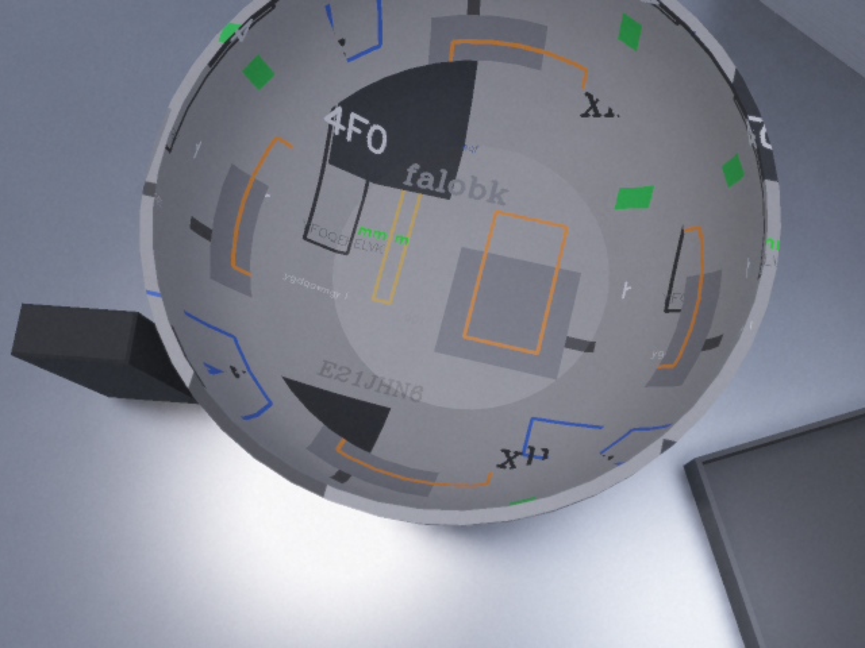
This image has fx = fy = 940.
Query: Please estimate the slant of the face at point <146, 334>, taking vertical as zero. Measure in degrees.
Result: 0 deg
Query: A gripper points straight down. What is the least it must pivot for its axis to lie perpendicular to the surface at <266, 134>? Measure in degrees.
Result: 58 deg
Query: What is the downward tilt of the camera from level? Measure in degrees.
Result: 74 deg
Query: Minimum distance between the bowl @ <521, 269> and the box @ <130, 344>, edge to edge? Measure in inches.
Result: 0.2 inches
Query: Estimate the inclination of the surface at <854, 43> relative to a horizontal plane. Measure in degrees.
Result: 90 deg
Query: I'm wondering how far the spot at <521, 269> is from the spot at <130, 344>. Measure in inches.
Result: 4.8 inches
